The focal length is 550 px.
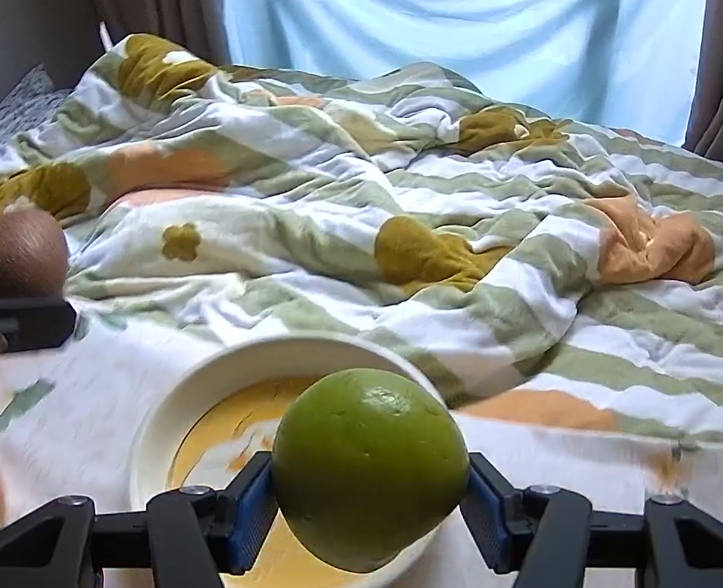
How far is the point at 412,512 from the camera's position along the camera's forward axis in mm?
111

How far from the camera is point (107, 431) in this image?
36.7 cm

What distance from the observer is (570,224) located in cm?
74.7

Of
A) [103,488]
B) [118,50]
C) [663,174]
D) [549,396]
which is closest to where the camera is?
[103,488]

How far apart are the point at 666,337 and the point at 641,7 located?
91.2 centimetres

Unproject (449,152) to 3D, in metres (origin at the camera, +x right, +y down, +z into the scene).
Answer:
(0.168, -0.273, 1.049)

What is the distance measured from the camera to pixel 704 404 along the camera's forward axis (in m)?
0.514

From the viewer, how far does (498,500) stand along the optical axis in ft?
0.333

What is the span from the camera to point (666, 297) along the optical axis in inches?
28.06

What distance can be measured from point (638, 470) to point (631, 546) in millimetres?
287

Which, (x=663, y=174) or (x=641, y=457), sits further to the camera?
(x=663, y=174)

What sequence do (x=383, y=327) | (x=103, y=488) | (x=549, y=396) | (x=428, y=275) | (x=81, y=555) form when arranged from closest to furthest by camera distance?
(x=81, y=555), (x=103, y=488), (x=549, y=396), (x=383, y=327), (x=428, y=275)

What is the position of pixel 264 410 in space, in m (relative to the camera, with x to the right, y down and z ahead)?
(-0.065, 0.078, 0.370)

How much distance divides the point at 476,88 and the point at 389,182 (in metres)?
0.474

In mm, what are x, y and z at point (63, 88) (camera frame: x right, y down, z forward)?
(-853, -604, 1383)

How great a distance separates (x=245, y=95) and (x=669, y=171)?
841 mm

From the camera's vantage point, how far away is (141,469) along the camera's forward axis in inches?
12.20

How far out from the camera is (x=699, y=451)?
320 millimetres

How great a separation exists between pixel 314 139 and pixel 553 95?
72.7 cm

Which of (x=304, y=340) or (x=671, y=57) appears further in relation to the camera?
(x=671, y=57)

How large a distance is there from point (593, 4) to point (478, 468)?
1379 mm

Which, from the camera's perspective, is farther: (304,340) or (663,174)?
(663,174)

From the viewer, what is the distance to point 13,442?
35.8cm
